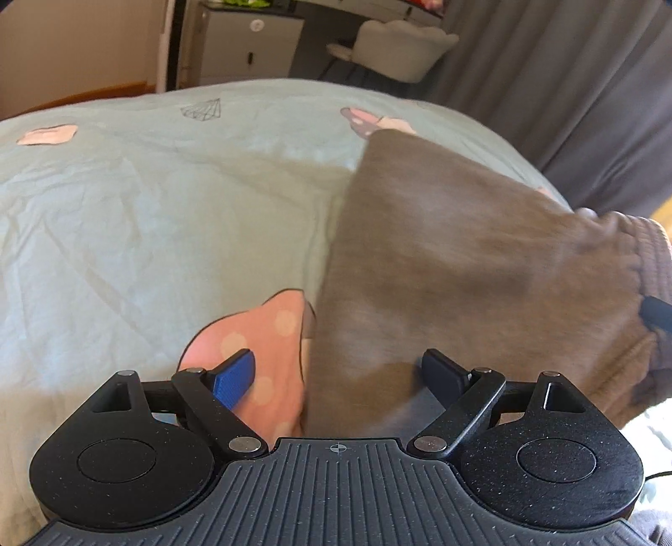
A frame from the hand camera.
What is the distance between the camera and the spot at pixel (x=362, y=94), in millimetres? It's roughly 434mm from the lens.
What distance separates the spot at pixel (x=227, y=266) from the camera, in millimetres? I'd estimate 188mm.
How far away does the spot at pixel (x=298, y=381) sit from the point where this was shot, in millimetres? 160mm from the camera.
Of the two, the spot at pixel (x=587, y=143) and the spot at pixel (x=341, y=424), which one is farther back? The spot at pixel (x=587, y=143) is further.
Estimate the camera's range to the spot at pixel (x=330, y=51). Give it in millimetres. The depth is 1168mm.
From this vantage point, how far off is the spot at pixel (x=502, y=123), in millimetres? 1174mm, roughly.
What's the as-the-crow-flies distance from the spot at pixel (x=330, y=51) to the spot at pixel (x=362, y=94), in millimetres? My estimate is 1063mm.
